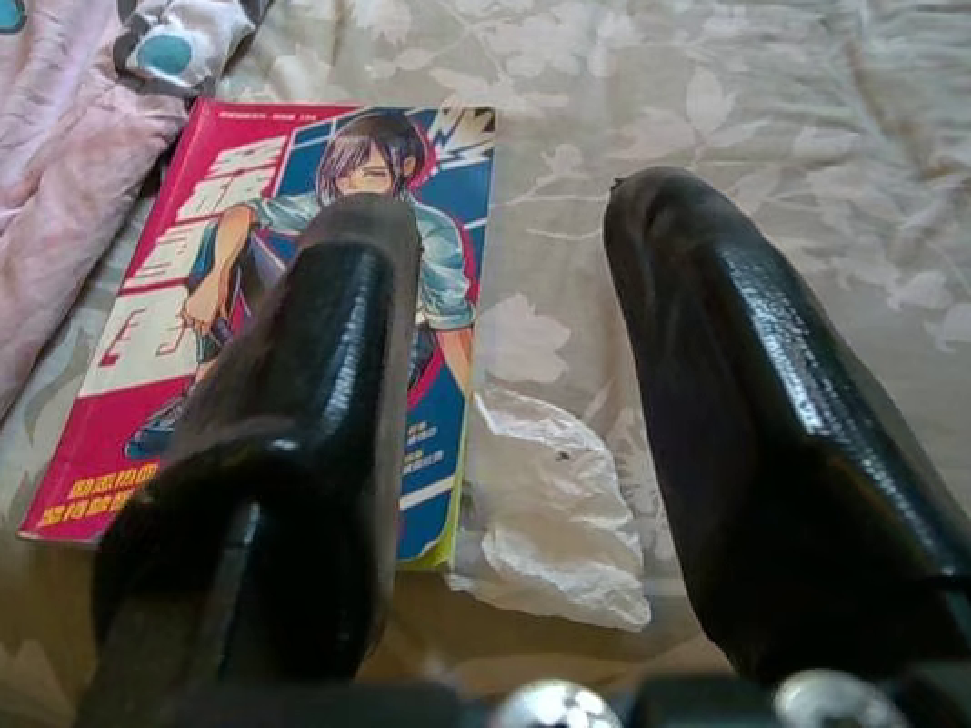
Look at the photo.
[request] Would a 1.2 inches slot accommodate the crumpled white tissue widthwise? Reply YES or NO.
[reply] NO
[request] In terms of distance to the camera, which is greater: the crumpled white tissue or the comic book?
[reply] the comic book
